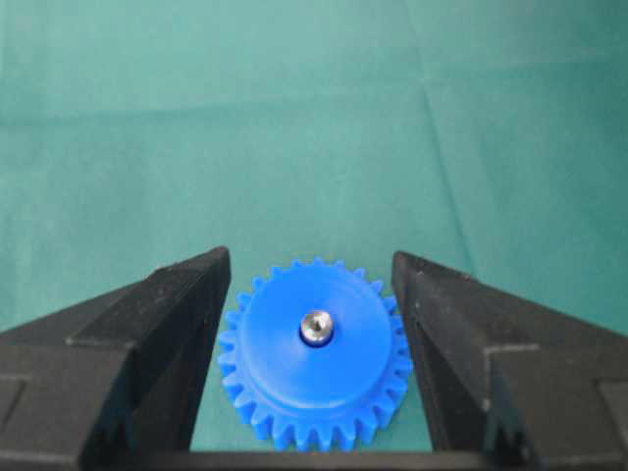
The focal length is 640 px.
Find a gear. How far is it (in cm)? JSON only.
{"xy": [316, 348], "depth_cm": 24.6}
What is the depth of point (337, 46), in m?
0.38
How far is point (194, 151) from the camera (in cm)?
34.4
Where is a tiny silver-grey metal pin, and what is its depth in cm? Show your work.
Location: (316, 324)
Opposite edges: (314, 347), (318, 310)
Apparent size = √((318 - 314)² + (347 - 310)²) = 37 px
True size ≈ 1.4 cm
Depth = focal length · true size / apparent size = 640 · 1.4 / 37 = 24.2 cm
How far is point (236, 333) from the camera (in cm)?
25.9
